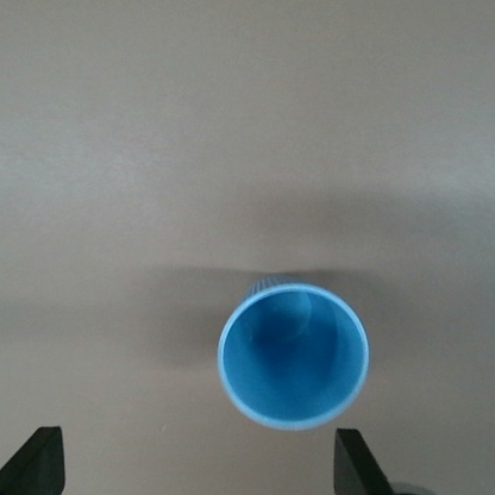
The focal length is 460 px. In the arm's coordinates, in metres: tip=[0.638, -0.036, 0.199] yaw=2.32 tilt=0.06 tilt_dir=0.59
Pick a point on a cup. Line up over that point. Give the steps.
Cup: at (293, 346)
Where the gripper would land: (216, 327)
Error right in the picture ≈ 0.057 m
Error up in the picture ≈ -0.013 m
Picture right, in the arm's axes = (cos(yaw), sin(yaw)) = (cos(2.32), sin(2.32)) = (-0.681, 0.732)
Picture up, in the arm's axes = (-sin(yaw), cos(yaw)) = (-0.732, -0.681)
Move = error right × picture right + error up × picture up = 0.057 × (-0.681, 0.732) + (-0.013) × (-0.732, -0.681) = (-0.029, 0.051) m
Target = tip + move = (0.638, -0.036) + (-0.029, 0.051) = (0.609, 0.015) m
Distance to move = √((-0.029)² + 0.051²) = 0.059 m
Lined up before the move (within 0.02 m)? 0.059 ≥ 0.02, so no
